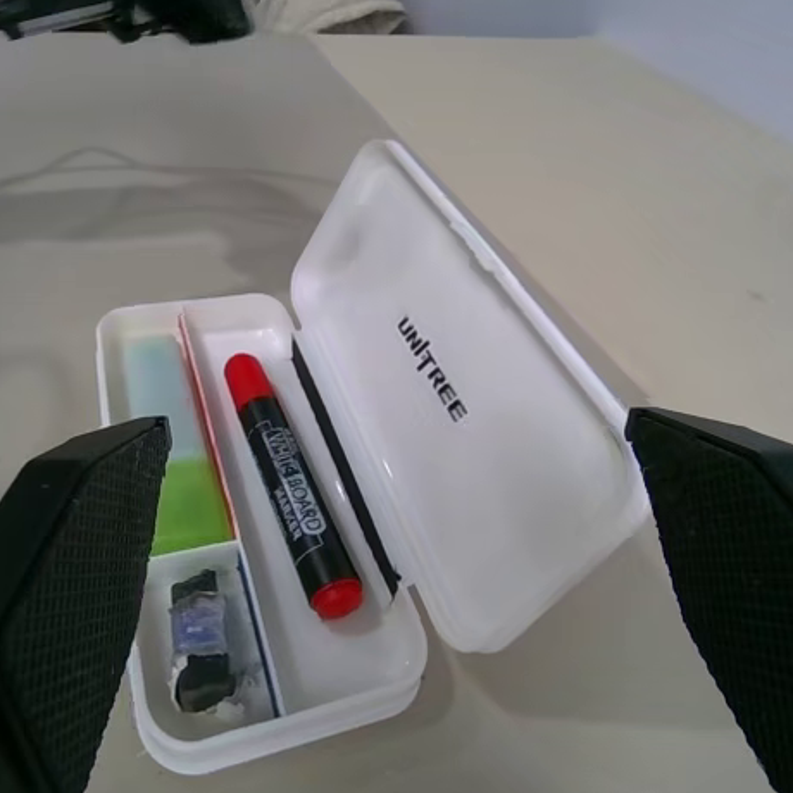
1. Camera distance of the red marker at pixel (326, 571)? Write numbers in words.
twenty-two centimetres
